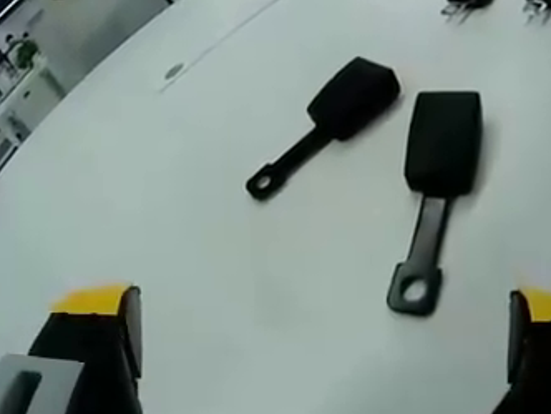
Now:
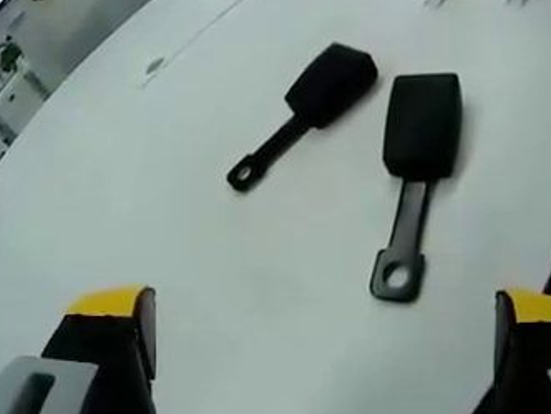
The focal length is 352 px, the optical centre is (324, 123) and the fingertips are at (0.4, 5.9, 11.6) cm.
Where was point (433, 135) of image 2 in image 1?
[454, 152]
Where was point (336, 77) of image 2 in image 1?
[358, 91]
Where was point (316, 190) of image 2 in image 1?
[335, 202]
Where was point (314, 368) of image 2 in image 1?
[326, 377]
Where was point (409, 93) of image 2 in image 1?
[430, 110]
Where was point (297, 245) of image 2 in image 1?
[315, 255]
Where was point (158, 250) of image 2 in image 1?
[170, 252]
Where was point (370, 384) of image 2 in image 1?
[383, 395]
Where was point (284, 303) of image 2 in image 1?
[299, 312]
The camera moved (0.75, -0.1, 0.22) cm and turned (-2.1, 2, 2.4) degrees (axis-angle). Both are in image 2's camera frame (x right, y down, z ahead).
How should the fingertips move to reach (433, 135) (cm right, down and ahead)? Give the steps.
Same point in image 1: (454, 152)
Lens distortion: small
With the camera's turn undone = (454, 152) rotated by (2.1, -2, -2.4) degrees = (441, 134)
Disparity in x = 441 − 433 = 8 px, too small to triangulate
Estimated depth ≈ 21.3 cm
Right of the camera ≈ 6.8 cm
Down from the camera ≈ 0.8 cm
From the fingertips = (right, down, depth) − fingertips = (6.8, 0.8, 21.3) − (0.4, 5.9, 11.6) = (6.4, -5.1, 9.7) cm
Is that point where the fingertips would close? no
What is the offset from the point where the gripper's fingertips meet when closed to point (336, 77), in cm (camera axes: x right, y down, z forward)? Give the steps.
Same point in image 1: (358, 91)
Lens distortion: small
With the camera's turn undone = (358, 91) rotated by (2.1, -2, -2.4) degrees = (344, 77)
Disparity in x = 344 − 336 = 8 px, too small to triangulate
Estimated depth ≈ 28.8 cm
Right of the camera = (x − centre x) × depth ÷ focal length = (336 − 324) × 28.8 ÷ 352 = 1.0 cm
Down from the camera = (y − centre y) × depth ÷ focal length = (77 − 123) × 28.8 ÷ 352 = -3.8 cm
From the fingertips = (right, down, depth) − fingertips = (1.0, -3.8, 28.8) − (0.4, 5.9, 11.6) = (0.6, -9.7, 17.2) cm
Is that point where the fingertips would close? no
